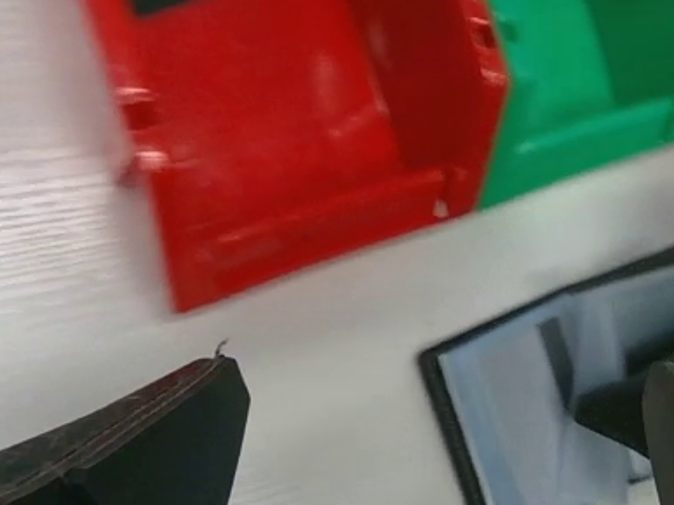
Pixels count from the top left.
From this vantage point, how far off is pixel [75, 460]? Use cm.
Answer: 9.6
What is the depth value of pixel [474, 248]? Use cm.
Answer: 32.9
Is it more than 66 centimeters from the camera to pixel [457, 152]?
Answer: No
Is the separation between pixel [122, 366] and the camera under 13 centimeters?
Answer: No
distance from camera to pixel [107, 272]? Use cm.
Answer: 28.0
